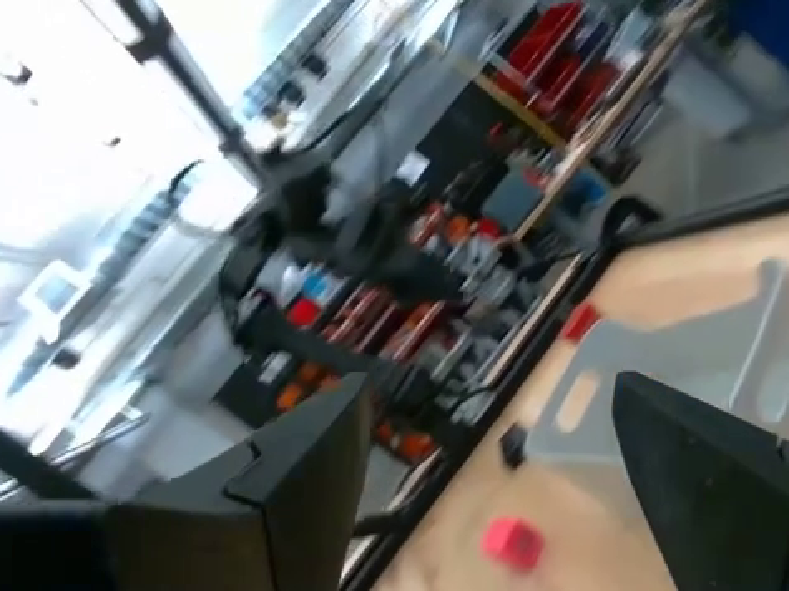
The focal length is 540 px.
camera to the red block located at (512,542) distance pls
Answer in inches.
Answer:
Looks like 17.7 inches.
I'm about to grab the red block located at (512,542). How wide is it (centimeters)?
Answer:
It measures about 4.7 centimeters.
